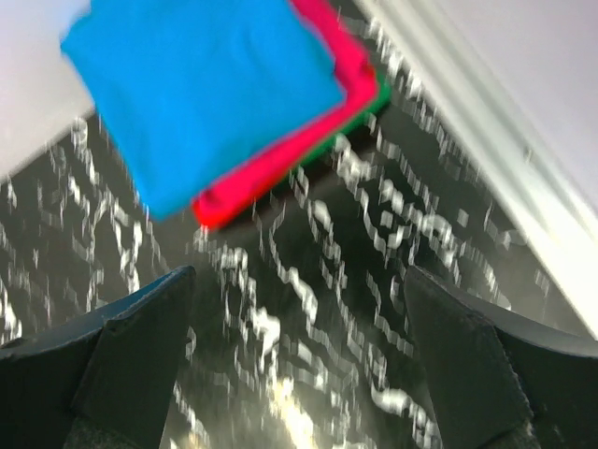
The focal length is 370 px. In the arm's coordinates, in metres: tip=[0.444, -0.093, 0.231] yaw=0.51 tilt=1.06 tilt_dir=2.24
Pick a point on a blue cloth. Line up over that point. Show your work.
Blue cloth: at (196, 83)
Going straight down, the gripper lands at: (363, 284)
Offset right in the image ≈ -0.128 m
Offset up in the image ≈ 0.173 m
Image right, in the arm's axes = (cos(yaw), sin(yaw)) = (cos(0.51), sin(0.51)) = (0.873, 0.488)
Image up, in the arm's axes = (-sin(yaw), cos(yaw)) = (-0.488, 0.873)
Move = offset right × image right + offset up × image up = -0.128 × (0.873, 0.488) + 0.173 × (-0.488, 0.873) = (-0.196, 0.089) m
Target = tip + move = (0.444, -0.093) + (-0.196, 0.089) = (0.248, -0.004) m
Length of the move = √((-0.196)² + 0.089²) = 0.215 m
Already lined up (within 0.02 m)? 0.215 ≥ 0.02, so no
